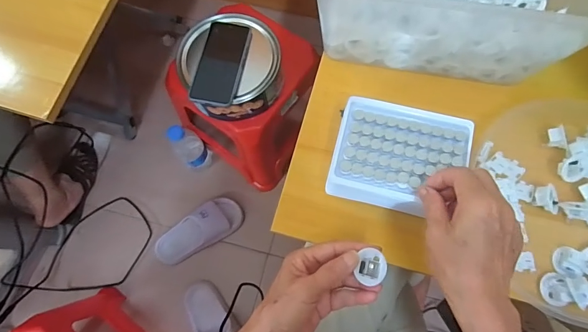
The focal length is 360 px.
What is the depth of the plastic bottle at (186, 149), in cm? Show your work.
Opposite edges: (170, 126), (206, 166)
True size across the line of sight ≈ 13.1 cm
Size in pixels = √((206 − 170)² + (166 − 126)²) = 54 px
Distance = focal length × true size / size in pixels = 360 × 13.1 / 54 = 87.3 cm
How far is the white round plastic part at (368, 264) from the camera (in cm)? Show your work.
Opposite edges: (370, 246), (370, 287)
True size across the line of sight ≈ 3.7 cm
Size in pixels = 287 − 246 = 41 px
Distance = focal length × true size / size in pixels = 360 × 3.7 / 41 = 32.5 cm
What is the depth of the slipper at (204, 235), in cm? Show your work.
Opposite edges: (156, 258), (238, 203)
True size across the line of sight ≈ 24.5 cm
Size in pixels = √((238 − 156)² + (258 − 203)²) = 99 px
Distance = focal length × true size / size in pixels = 360 × 24.5 / 99 = 89.1 cm
